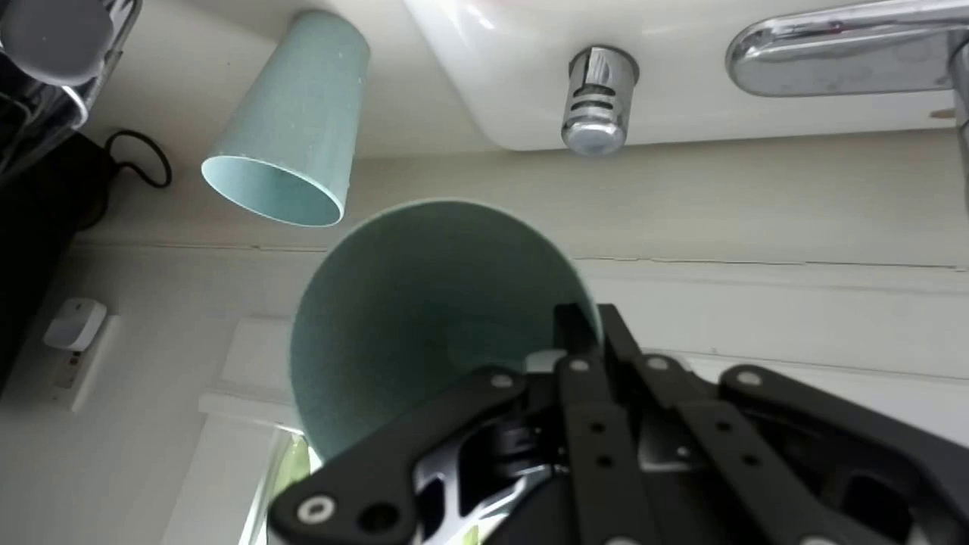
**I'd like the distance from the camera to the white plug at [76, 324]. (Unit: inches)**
25.4 in.

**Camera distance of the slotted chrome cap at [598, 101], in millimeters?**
337 mm.

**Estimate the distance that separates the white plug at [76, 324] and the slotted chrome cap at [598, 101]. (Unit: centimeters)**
64.7 cm.

